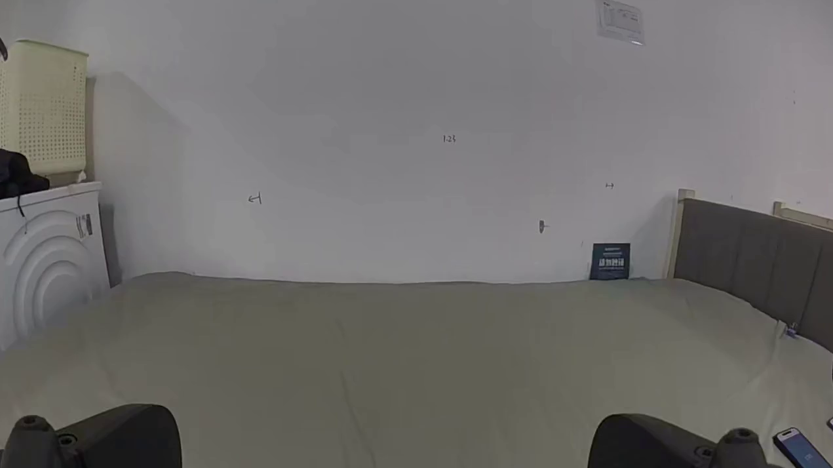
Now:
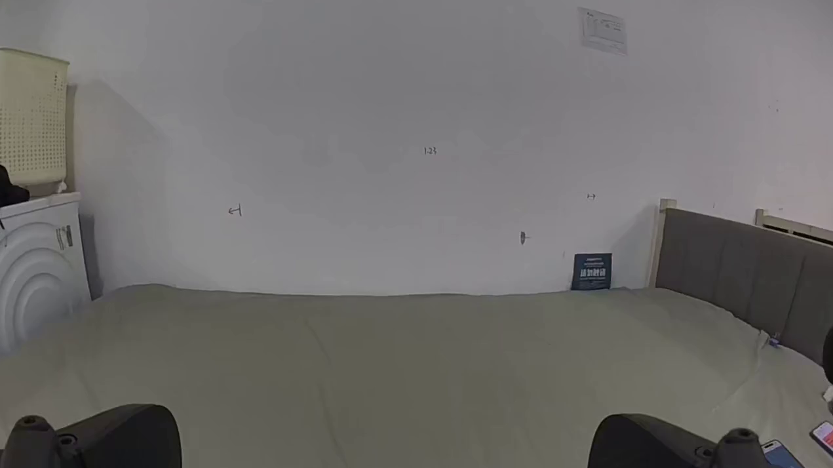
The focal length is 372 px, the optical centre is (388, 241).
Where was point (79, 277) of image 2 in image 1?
[99, 265]
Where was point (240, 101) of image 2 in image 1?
[260, 90]
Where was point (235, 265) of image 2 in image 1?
[254, 252]
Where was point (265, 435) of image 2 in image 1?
[284, 416]
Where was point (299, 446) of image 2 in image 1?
[319, 427]
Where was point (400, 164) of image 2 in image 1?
[419, 153]
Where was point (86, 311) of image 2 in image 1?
[105, 299]
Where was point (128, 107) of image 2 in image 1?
[147, 97]
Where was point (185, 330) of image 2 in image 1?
[204, 315]
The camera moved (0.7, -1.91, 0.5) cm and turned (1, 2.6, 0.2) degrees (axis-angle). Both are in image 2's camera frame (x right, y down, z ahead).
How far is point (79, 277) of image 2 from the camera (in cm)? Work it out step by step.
Match in image 1: (99, 265)
Lens distortion: too large to triangulate
Depth ≈ 102.5 cm
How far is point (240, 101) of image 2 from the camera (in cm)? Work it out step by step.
Match in image 1: (260, 90)
Lens distortion: too large to triangulate
Depth ≈ 110.7 cm
